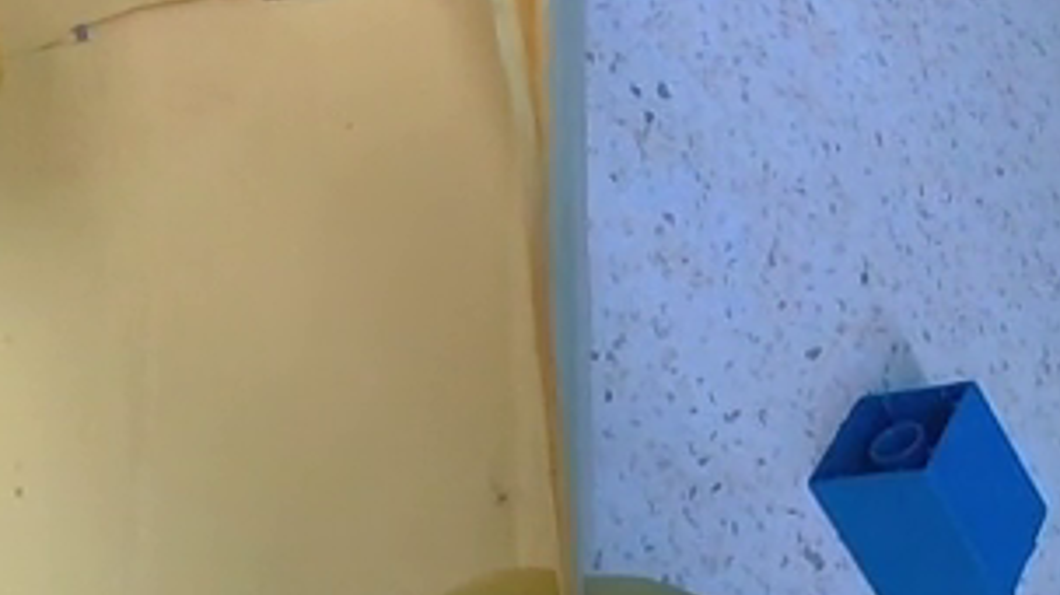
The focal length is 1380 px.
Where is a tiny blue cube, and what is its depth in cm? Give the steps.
Pixel: (925, 488)
Edge pixels: (851, 551), (1015, 457)
Apparent size = √((1015 − 851)² + (551 − 457)²) = 189 px
True size ≈ 4.2 cm
Distance = focal length × true size ÷ apparent size = 1380 × 4.2 ÷ 189 = 30.7 cm
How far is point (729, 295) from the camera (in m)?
0.31
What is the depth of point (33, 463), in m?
0.15
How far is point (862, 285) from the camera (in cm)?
34.4
